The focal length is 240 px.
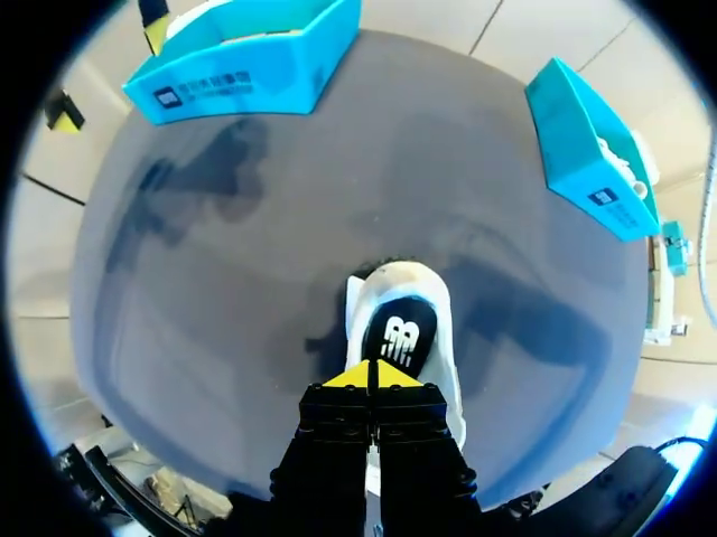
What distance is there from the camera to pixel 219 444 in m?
0.22

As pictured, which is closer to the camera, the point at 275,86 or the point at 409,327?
the point at 409,327

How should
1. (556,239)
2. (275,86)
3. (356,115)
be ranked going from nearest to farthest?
(275,86), (356,115), (556,239)

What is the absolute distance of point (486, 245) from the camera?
0.942 feet

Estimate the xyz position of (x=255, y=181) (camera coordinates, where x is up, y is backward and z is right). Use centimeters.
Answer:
(12.0, -25.8, -15.2)

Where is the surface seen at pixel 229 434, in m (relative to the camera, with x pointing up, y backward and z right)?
(-0.220, -0.223, -0.201)

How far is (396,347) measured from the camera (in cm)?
19.8

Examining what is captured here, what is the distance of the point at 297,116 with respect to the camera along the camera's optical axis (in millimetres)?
271

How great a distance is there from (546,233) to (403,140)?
0.27 metres

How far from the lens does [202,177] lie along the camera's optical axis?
248 millimetres

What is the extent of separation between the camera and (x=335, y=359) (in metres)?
0.25

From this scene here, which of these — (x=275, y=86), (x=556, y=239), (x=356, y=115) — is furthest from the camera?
(x=556, y=239)

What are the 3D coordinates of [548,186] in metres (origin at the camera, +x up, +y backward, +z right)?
(0.157, -0.311, 0.306)

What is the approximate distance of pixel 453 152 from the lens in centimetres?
29.4

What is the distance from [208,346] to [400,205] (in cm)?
29.9

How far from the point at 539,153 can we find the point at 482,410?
0.45 metres

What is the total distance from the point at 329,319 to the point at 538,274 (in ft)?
1.00

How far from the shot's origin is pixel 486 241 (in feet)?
0.94

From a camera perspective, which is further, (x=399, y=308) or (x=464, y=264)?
(x=464, y=264)

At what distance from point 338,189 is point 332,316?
0.15 m

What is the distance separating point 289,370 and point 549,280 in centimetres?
39.2

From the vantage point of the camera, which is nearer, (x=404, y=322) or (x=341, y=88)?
(x=404, y=322)

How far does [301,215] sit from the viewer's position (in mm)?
262
